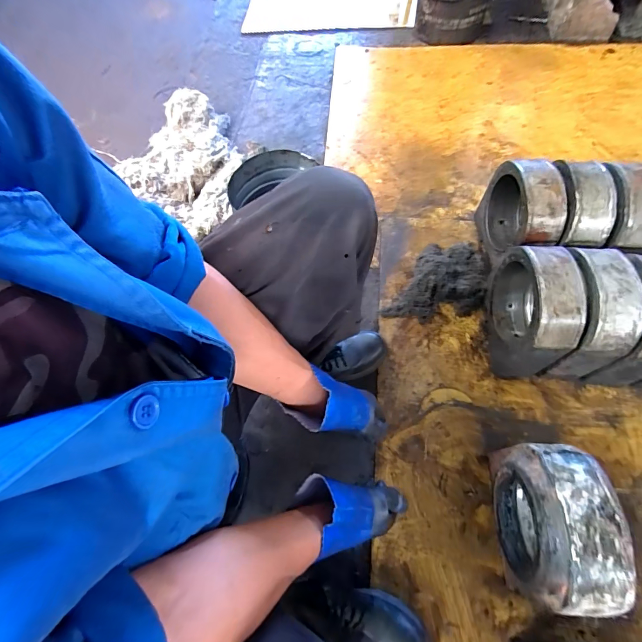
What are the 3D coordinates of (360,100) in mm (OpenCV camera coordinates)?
(145, -800, 1301)

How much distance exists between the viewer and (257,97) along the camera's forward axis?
136.4cm

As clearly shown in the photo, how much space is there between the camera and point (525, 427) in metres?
0.76

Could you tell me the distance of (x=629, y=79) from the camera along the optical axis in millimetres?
1236

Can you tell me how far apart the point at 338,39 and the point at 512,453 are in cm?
161.0

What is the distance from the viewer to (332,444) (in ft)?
2.55

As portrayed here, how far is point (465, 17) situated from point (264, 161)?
100.2 centimetres

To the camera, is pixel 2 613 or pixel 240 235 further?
pixel 240 235

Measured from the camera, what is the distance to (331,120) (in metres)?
1.24

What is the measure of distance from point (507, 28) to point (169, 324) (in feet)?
6.16

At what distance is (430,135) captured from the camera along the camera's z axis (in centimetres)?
119.7

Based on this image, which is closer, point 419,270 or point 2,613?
point 2,613

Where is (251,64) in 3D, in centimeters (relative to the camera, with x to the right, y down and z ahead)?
(-28.5, -104.9, 146.3)

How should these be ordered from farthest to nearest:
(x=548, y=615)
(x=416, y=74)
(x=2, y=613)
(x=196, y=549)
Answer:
(x=416, y=74), (x=548, y=615), (x=196, y=549), (x=2, y=613)

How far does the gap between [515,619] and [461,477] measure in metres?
0.24

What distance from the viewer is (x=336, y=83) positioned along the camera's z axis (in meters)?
1.36

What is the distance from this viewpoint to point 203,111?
47.48 inches

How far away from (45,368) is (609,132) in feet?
5.18

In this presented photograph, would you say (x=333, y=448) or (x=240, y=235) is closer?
(x=240, y=235)

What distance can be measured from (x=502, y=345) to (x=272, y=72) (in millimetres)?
1351

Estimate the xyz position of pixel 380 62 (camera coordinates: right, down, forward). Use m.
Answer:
(0.229, -0.997, 1.380)

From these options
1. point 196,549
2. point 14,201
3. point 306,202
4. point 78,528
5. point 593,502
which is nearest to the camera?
point 14,201

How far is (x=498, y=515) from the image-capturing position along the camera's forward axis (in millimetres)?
642
